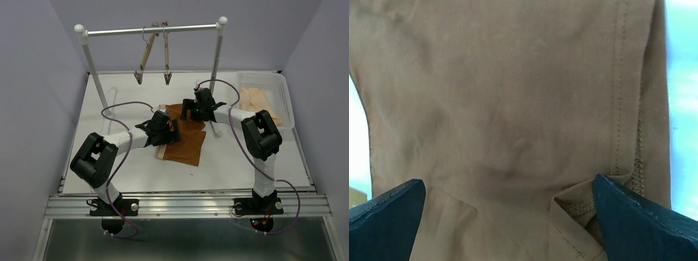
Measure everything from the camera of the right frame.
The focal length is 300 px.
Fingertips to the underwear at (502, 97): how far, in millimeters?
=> That's about 46 mm.
